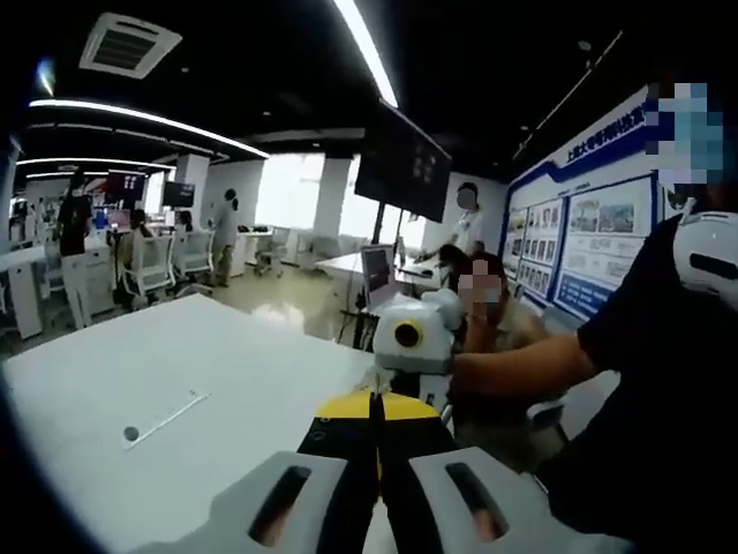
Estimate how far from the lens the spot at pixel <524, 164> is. 3.10 metres
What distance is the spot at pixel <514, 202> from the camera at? 3.57 metres
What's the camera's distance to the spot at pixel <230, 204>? 3.00 metres
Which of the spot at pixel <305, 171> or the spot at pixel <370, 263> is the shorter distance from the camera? the spot at pixel <370, 263>
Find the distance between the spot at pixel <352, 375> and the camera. 0.66 metres
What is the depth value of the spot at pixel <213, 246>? 3.04 metres
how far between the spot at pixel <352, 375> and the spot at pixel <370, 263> 0.43 metres
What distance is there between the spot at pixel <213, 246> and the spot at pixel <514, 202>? 4.89 metres
